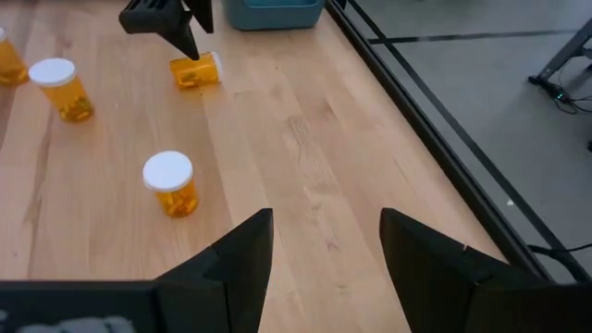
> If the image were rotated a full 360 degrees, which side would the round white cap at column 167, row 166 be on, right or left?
left
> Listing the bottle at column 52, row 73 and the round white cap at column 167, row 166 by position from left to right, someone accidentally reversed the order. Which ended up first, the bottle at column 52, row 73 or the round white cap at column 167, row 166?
the round white cap
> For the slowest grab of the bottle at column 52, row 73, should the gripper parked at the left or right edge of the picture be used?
right
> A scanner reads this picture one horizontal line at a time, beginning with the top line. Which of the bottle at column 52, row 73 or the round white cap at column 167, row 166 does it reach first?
the bottle
